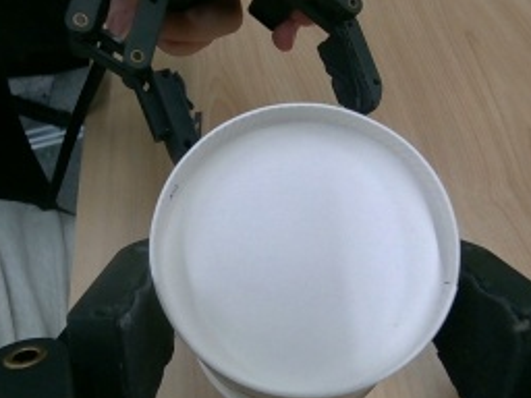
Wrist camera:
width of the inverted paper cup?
~5.6 centimeters
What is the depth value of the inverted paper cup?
~8.4 centimeters
